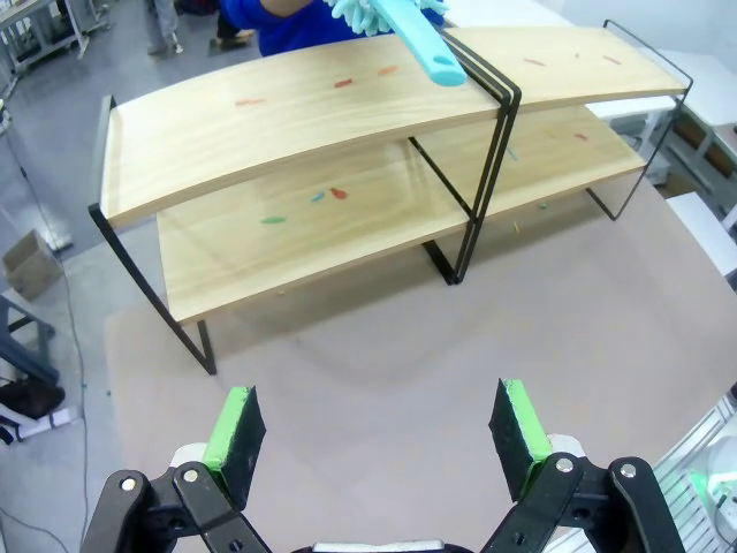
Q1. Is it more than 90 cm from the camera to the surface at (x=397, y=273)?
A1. No.

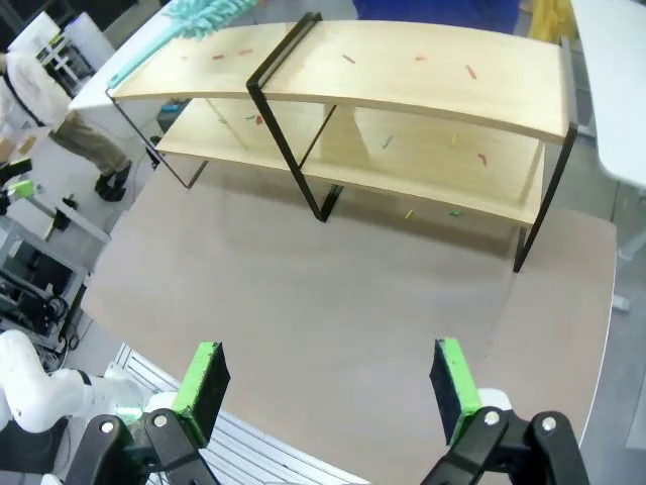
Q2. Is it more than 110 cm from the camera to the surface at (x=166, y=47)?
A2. No.

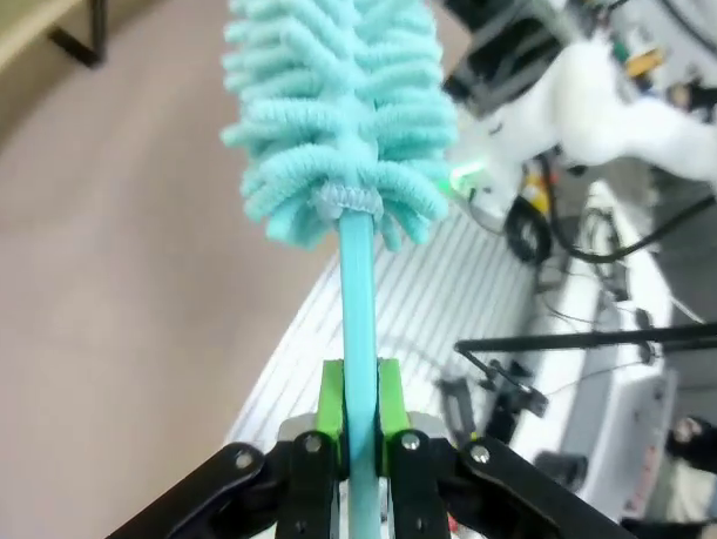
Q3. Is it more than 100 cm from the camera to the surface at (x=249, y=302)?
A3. No.

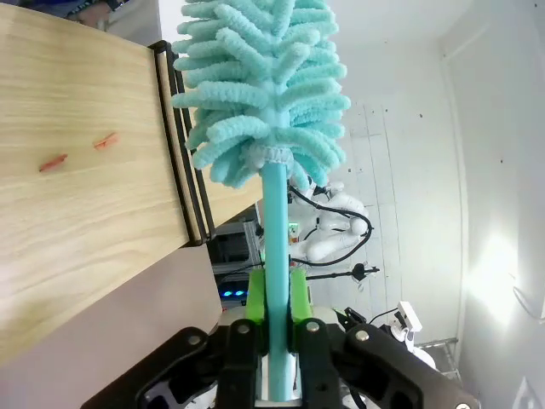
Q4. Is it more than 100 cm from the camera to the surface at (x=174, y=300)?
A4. No.

